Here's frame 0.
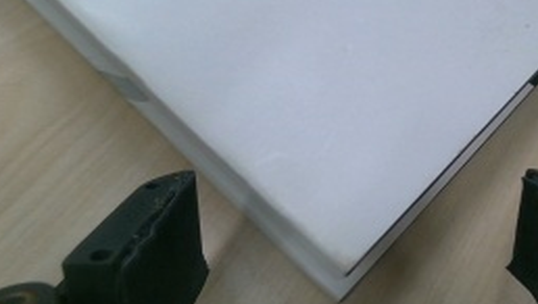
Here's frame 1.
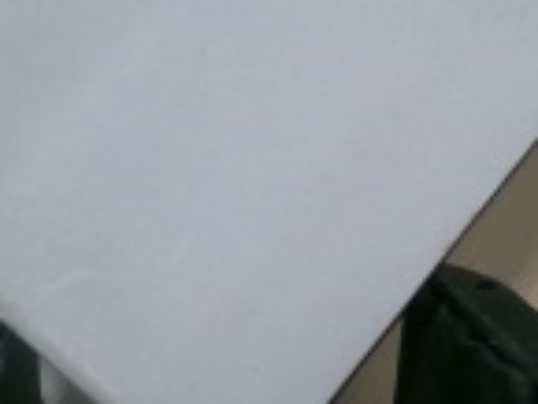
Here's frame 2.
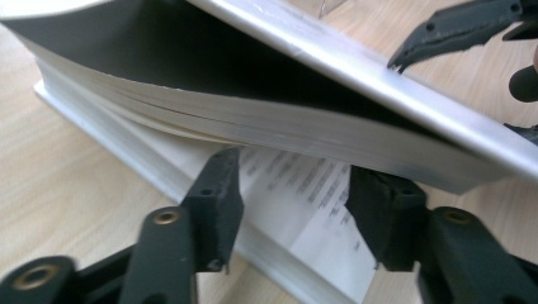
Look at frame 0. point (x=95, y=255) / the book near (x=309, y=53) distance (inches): 2
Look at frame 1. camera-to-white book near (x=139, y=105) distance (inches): 4
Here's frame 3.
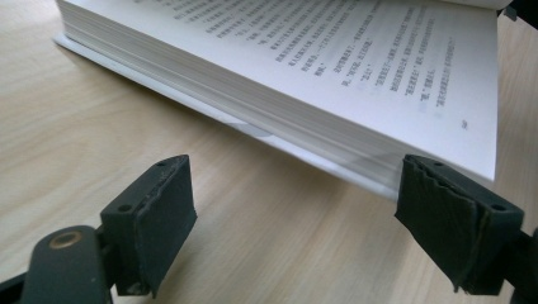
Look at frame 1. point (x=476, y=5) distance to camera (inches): 4
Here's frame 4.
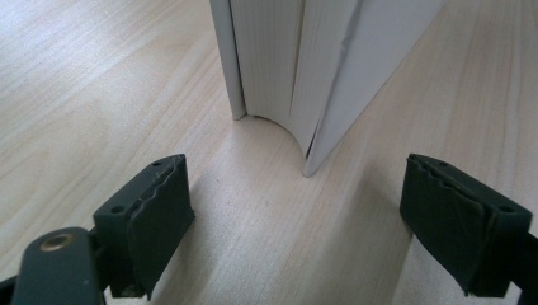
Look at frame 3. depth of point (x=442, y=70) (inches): 5
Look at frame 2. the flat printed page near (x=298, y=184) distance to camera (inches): 6
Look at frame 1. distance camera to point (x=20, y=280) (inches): 3
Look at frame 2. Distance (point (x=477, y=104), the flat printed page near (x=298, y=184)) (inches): 7
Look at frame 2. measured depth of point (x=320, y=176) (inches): 6
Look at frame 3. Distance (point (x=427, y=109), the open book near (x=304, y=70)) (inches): 2
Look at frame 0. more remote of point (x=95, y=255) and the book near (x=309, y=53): book near (x=309, y=53)
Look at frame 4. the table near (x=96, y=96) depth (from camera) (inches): 5
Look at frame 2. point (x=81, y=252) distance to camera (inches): 5
